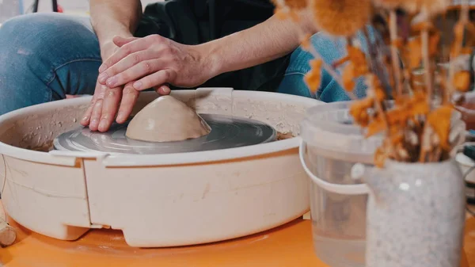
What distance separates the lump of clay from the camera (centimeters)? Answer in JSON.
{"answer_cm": 100.5}
